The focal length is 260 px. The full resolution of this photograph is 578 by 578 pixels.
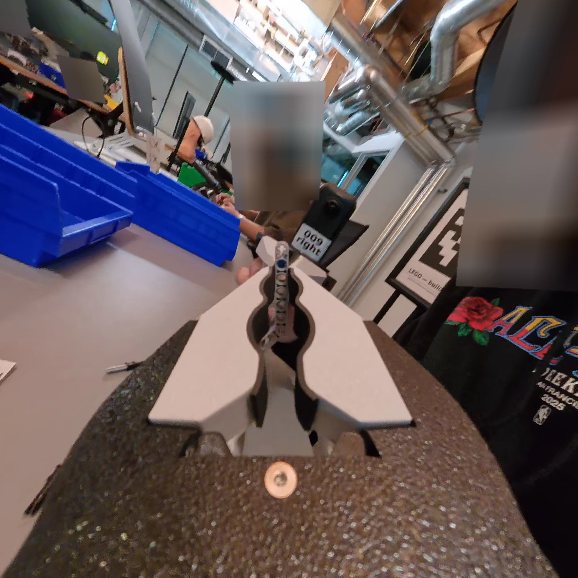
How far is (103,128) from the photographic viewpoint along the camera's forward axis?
341.4 cm

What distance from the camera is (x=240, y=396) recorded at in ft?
0.223

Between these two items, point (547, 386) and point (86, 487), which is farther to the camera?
point (547, 386)

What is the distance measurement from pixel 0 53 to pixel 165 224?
295.6 centimetres

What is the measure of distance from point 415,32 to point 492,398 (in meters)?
4.516

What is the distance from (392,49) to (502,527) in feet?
15.202

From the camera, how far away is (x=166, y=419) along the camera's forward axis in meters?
0.062

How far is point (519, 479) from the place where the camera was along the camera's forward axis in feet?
0.651

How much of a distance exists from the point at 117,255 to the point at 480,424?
50.4cm

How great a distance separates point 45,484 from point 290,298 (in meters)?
0.175

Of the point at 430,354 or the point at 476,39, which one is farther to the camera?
the point at 476,39

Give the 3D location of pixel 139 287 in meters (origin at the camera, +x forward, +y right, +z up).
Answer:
(0.366, -0.212, 0.000)

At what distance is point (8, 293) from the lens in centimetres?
23.9

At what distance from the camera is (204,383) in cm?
7.1

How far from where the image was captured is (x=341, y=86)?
11.243 ft

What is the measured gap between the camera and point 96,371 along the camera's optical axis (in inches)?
8.73

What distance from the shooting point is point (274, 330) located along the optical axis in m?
0.144

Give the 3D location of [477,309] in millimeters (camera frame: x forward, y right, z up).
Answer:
(307, 215, -25)

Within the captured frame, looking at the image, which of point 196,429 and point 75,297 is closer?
point 196,429

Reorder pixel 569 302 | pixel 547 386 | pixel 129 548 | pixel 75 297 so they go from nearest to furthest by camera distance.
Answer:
pixel 129 548 → pixel 547 386 → pixel 569 302 → pixel 75 297

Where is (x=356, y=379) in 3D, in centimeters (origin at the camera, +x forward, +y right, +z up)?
(7.4, 1.9, -2.6)

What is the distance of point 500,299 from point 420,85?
362.3 centimetres

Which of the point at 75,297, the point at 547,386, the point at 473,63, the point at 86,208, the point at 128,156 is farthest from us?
the point at 473,63
